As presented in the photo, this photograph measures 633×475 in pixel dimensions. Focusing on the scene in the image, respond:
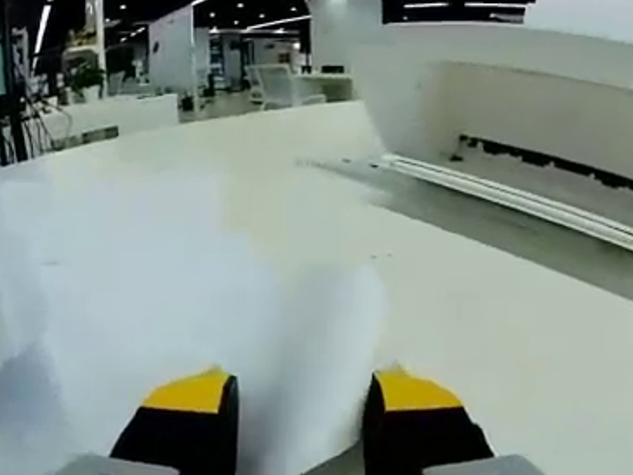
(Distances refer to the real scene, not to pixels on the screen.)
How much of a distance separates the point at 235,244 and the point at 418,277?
4.48 inches

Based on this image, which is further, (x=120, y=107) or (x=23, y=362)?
(x=120, y=107)

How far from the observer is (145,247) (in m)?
0.225

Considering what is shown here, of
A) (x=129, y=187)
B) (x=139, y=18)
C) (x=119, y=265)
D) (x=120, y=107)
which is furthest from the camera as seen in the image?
(x=139, y=18)

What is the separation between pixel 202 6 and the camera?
14.590 feet

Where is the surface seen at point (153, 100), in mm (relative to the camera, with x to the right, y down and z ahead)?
(-923, -772, 1827)

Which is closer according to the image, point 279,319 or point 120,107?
point 279,319

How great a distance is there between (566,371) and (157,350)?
0.567ft

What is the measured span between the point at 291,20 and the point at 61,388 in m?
5.947

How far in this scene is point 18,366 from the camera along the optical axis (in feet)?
0.385

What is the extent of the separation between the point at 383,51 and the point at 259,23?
221.15 inches

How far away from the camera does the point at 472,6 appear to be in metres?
4.543

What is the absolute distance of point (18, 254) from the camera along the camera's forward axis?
20.7 centimetres

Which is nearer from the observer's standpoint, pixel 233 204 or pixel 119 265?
pixel 119 265

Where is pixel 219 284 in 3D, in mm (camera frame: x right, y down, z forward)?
(-51, 25, 188)

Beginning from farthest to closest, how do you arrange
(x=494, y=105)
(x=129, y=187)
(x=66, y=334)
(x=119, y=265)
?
(x=129, y=187) → (x=494, y=105) → (x=119, y=265) → (x=66, y=334)

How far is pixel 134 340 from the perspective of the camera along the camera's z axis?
5.73 inches

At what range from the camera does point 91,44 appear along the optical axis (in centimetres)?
255.0

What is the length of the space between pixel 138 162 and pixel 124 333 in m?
0.345

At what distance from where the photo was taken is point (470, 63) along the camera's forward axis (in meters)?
0.264

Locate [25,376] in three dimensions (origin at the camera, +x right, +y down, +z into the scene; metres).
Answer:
(-0.125, 0.064, 0.113)

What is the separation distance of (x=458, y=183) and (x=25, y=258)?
1.038ft

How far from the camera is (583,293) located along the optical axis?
16.5 centimetres
